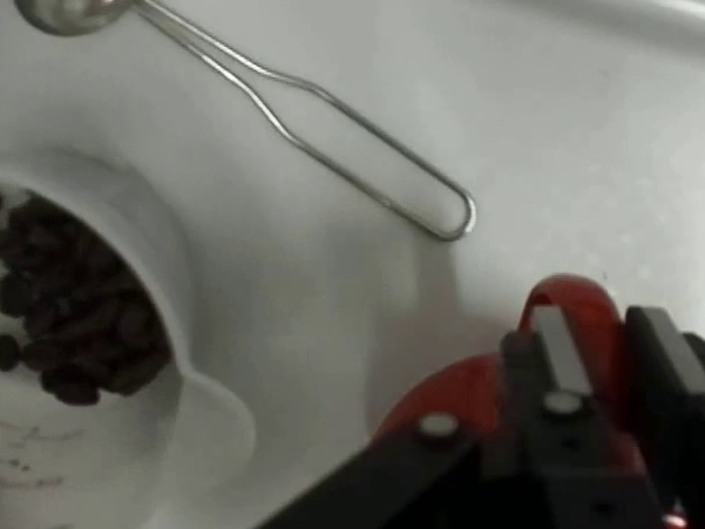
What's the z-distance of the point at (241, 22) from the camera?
The depth is 22.2 cm.
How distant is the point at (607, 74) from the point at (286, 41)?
8.6 cm or so.
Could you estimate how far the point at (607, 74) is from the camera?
The camera is 22.8 cm from the point at (607, 74).
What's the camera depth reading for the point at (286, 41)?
Its depth is about 22.4 cm.
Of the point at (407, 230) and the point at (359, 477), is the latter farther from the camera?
no
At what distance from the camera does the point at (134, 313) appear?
21.6 cm.
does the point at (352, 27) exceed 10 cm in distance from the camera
yes
